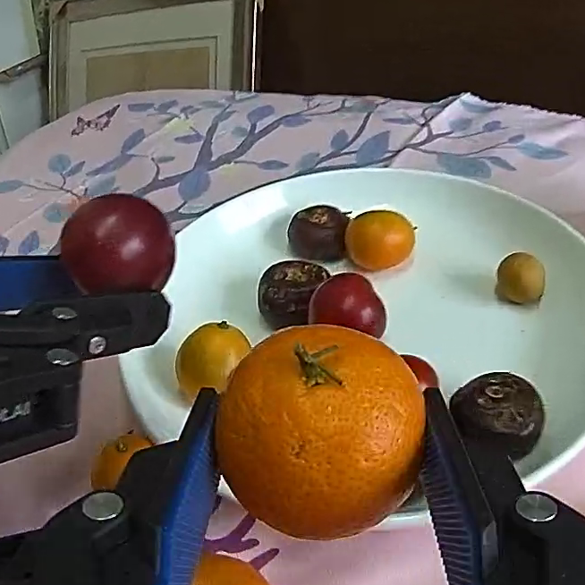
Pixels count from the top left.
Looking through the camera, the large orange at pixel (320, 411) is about 10.0 cm away.
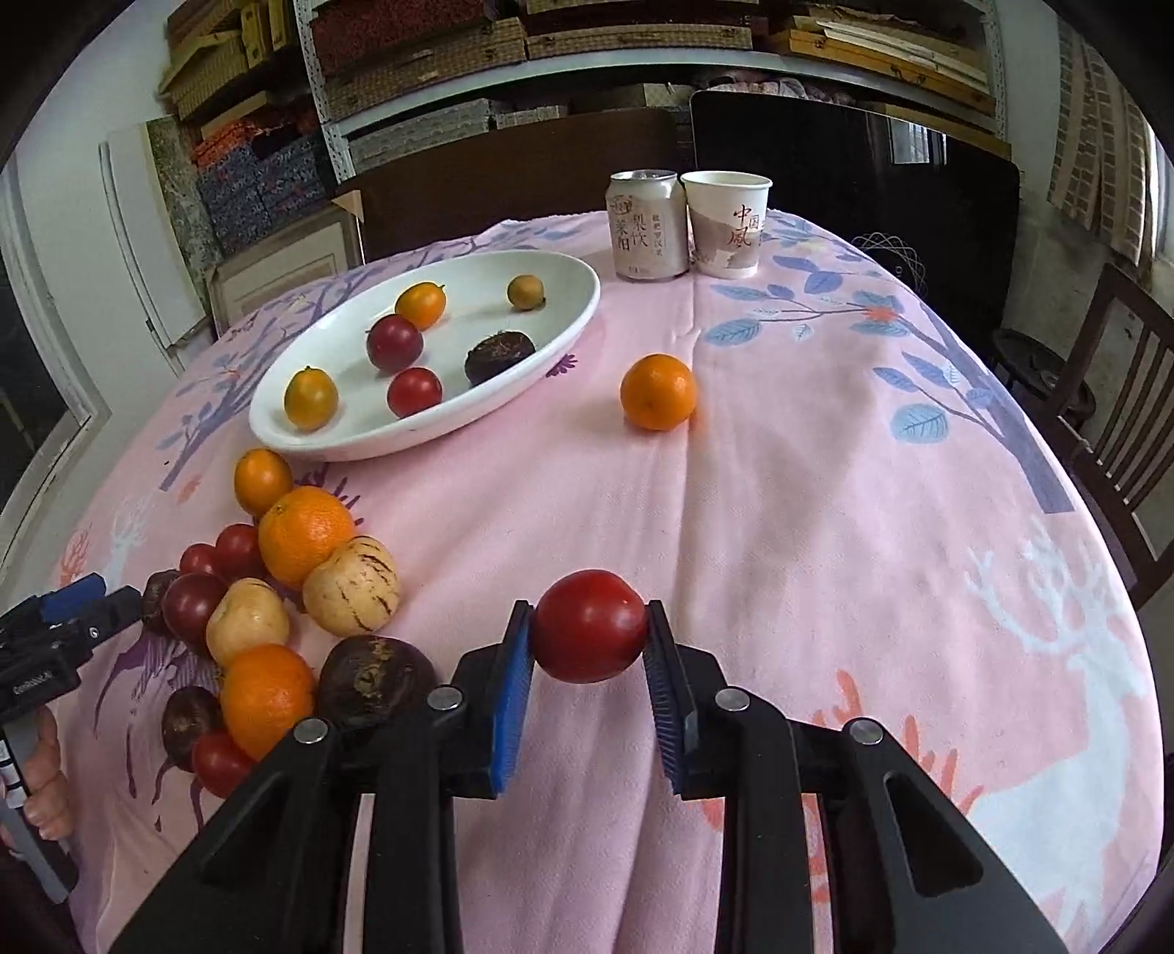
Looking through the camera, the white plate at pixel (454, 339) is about 30.5 cm away.
